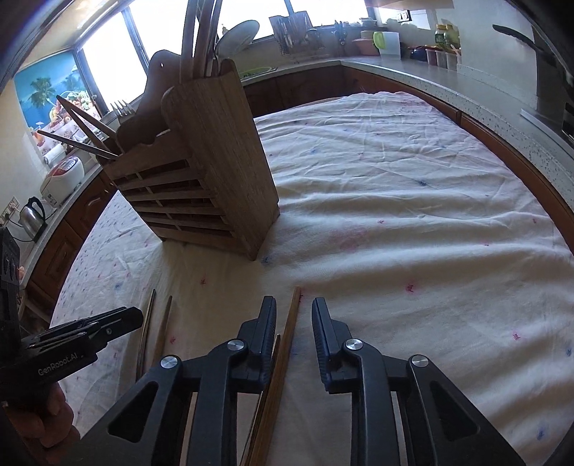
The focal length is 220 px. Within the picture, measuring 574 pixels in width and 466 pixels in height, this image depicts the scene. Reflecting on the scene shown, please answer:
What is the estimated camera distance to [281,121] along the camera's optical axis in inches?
14.25

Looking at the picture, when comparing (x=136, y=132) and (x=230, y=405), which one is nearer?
(x=230, y=405)

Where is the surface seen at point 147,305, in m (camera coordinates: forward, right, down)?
(0.169, -0.135, 0.055)

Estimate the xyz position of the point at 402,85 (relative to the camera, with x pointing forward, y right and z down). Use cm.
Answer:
(39.6, 27.9, -40.5)

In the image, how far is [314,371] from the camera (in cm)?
10.9

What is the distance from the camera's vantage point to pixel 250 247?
0.545 feet

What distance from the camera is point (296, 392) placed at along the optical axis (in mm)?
103

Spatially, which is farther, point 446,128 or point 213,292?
point 446,128

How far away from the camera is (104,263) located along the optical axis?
0.239 meters

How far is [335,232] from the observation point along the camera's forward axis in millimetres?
168

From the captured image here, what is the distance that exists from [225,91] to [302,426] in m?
0.197

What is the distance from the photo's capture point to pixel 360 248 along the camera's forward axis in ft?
0.501

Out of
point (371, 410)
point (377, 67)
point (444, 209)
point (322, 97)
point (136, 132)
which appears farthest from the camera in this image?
point (322, 97)

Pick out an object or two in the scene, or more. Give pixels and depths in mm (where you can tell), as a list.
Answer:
- brown wooden chopstick [288,333]: 128 mm
- kettle [32,214]
- rice cooker [62,176]

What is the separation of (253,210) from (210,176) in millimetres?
50

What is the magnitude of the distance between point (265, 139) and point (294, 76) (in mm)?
899

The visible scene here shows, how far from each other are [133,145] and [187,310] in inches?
5.27

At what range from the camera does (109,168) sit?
0.142 m
